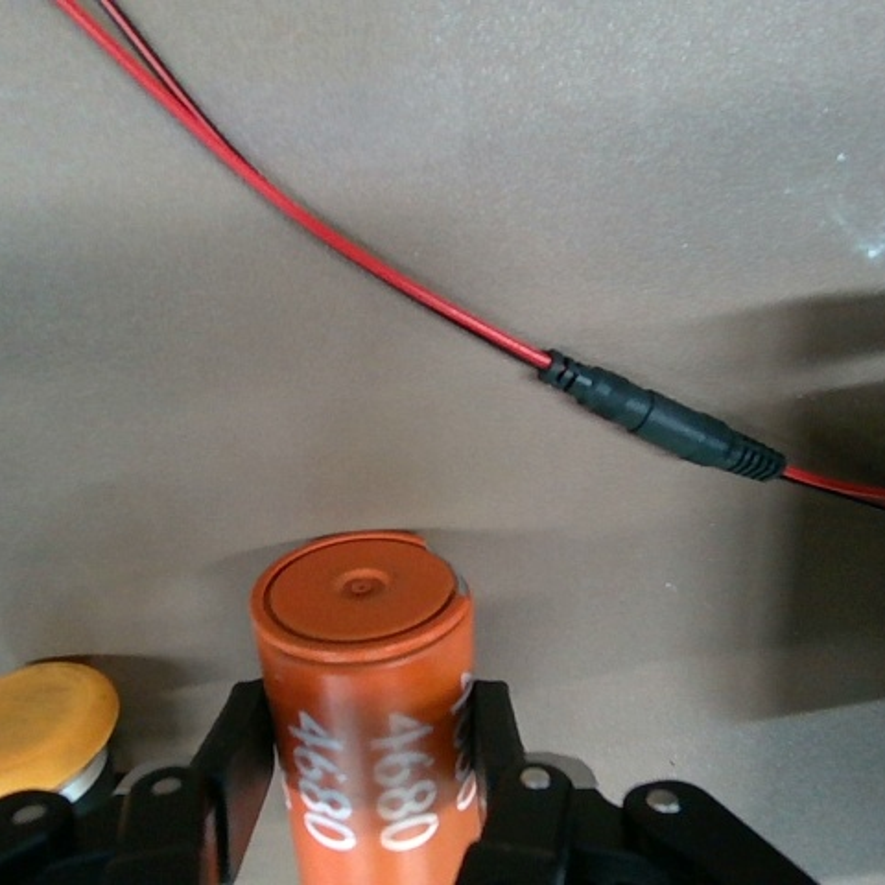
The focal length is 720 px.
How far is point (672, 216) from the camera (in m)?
0.144
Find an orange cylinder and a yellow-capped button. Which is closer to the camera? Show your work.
Orange cylinder: pixel (369, 708), depth ≈ 12.7 cm
Yellow-capped button: pixel (17, 736), depth ≈ 15.2 cm
Comparison: 12.7 < 15.2
Closer to the camera: orange cylinder
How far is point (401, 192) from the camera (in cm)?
13.8
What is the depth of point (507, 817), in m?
0.104
